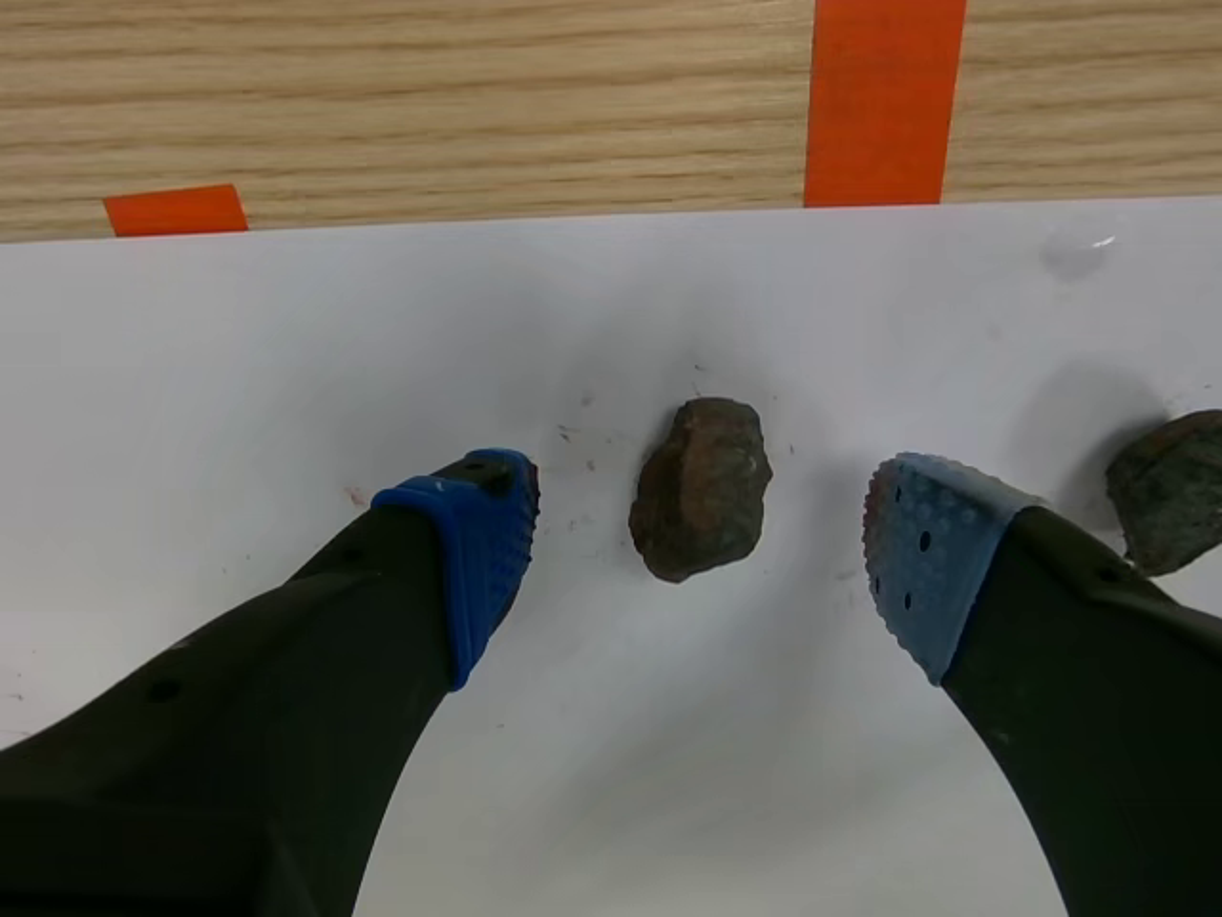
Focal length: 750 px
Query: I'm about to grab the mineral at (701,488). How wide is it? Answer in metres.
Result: Around 0.021 m, I'd say.
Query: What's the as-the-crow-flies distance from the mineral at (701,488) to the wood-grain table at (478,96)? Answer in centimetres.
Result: 6.5 cm
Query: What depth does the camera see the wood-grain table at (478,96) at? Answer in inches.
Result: 4.2 in or so.
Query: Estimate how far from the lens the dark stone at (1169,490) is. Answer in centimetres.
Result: Depth: 11.4 cm.
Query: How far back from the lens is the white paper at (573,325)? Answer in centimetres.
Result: Looks like 12.0 cm.
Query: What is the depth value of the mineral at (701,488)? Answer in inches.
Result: Roughly 4.4 in from the viewpoint.
